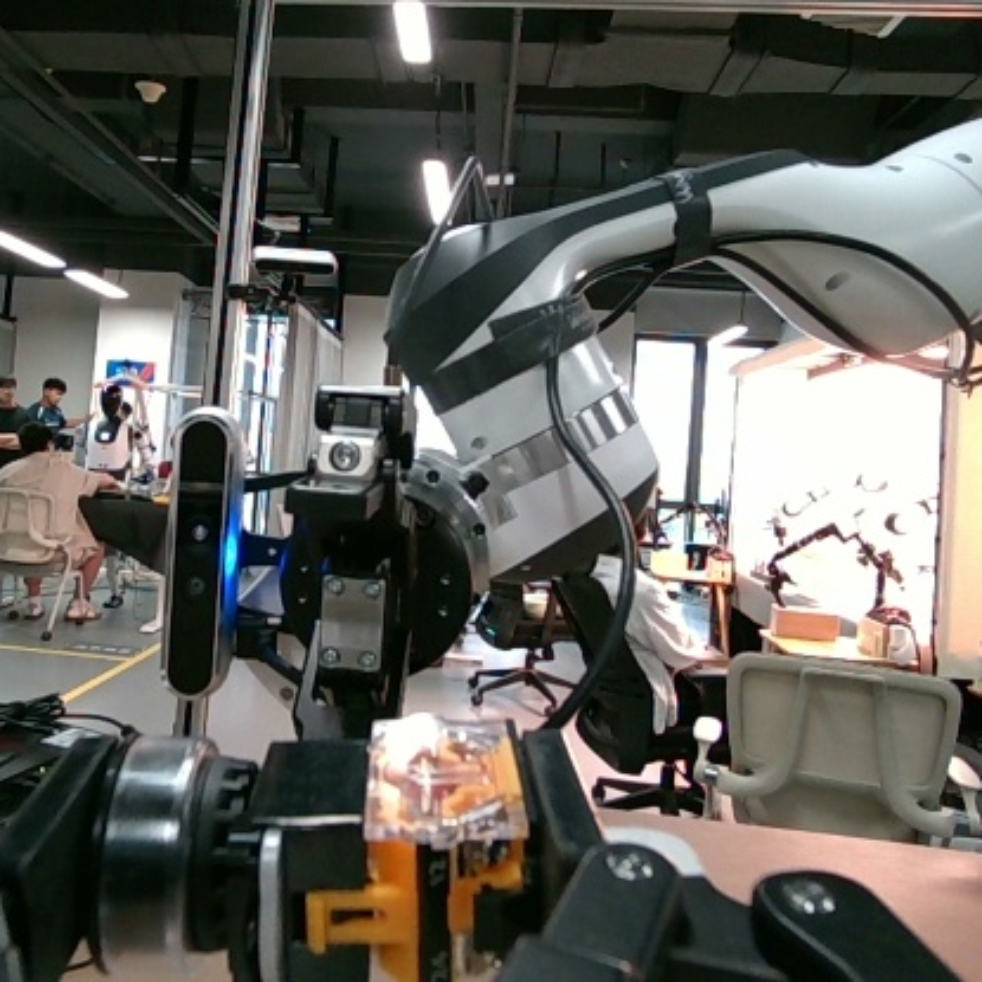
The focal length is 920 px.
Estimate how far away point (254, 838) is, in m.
0.129
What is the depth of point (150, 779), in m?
0.137
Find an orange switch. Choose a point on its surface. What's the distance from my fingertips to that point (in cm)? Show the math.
Where the fingertips would meet: at (321, 771), depth ≈ 16.4 cm
Orange switch: at (443, 822), depth ≈ 12.7 cm
Forward = object depth - fingertip depth = 12.7 - 16.4 = -3.7 cm
Right of the fingertips ≈ 1.9 cm
Down from the fingertips ≈ -0.7 cm
Distance = √(forward² + right² + down²) = √((-3.7)² + 1.9² + (-0.7)²) = 4.2 cm
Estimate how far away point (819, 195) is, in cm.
46.2
